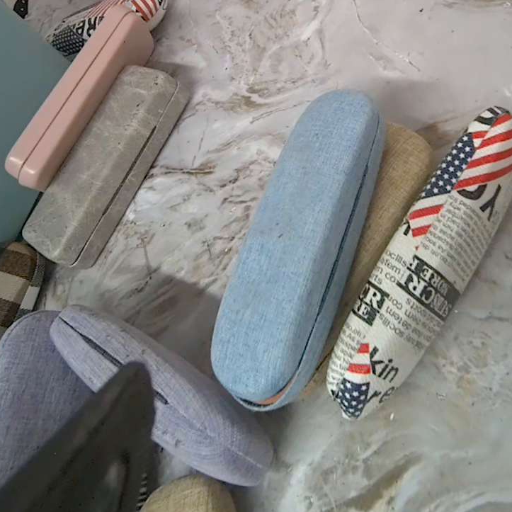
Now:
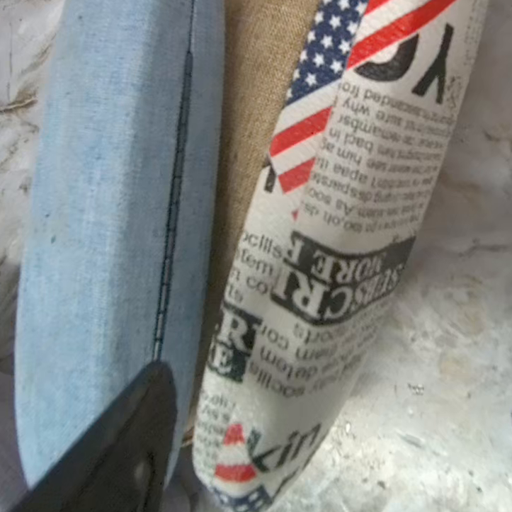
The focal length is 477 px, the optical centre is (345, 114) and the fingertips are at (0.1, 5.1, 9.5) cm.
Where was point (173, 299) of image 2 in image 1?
[335, 282]
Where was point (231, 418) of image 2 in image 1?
[362, 341]
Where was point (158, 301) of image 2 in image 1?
[328, 279]
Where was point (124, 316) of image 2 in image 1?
[315, 280]
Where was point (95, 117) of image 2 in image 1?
[321, 182]
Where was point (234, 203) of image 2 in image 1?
[362, 249]
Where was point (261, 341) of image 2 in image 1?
[387, 304]
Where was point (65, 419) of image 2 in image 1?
[272, 325]
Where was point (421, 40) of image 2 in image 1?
[487, 187]
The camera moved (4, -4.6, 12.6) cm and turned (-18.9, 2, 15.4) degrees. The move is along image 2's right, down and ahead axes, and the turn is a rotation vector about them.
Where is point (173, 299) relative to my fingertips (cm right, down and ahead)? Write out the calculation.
In image 1: (335, 282)
Lens distortion: small
With the camera's turn undone = (335, 282) rotated by (18.9, -2, -15.4) degrees = (341, 119)
Disparity in y = 119 − 299 = -180 px
Pixels from centre = 119 − 114 = 5 px
Depth = (focal length × move down − pixels from centre × move ahead) ÷ disparity = (477 × (-4.6) − 5 × 12.6) ÷ (-180) = (-2194.2 − 63) ÷ (-180) = -2257.2 ÷ (-180) = 12.5 cm
Right of the camera ≈ -4.5 cm
Down from the camera ≈ 4.5 cm
From the fingertips = (right, down, depth) − fingertips = (-4.5, 4.5, 12.5) − (0.1, 5.1, 9.5) = (-4.6, -0.6, 3.0) cm
If I closed now, would that point be between the fingertips? no
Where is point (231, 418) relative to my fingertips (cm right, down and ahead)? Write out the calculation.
In image 1: (362, 341)
Lens distortion: small
With the camera's turn undone = (362, 341) rotated by (18.9, -2, -15.4) degrees = (379, 161)
Disparity in y = 161 − 418 = -257 px
Pixels from centre = 161 − 114 = 47 px
Depth = (focal length × move down − pixels from centre × move ahead) ÷ disparity = (477 × (-4.6) − 47 × 12.6) ÷ (-257) = (-2194.2 − 592.2) ÷ (-257) = -2786.4 ÷ (-257) = 10.8 cm
Right of the camera ≈ -2.6 cm
Down from the camera ≈ 6.4 cm
From the fingertips = (right, down, depth) − fingertips = (-2.6, 6.4, 10.8) − (0.1, 5.1, 9.5) = (-2.7, 1.3, 1.3) cm
If I closed now, would that point be between the fingertips? no
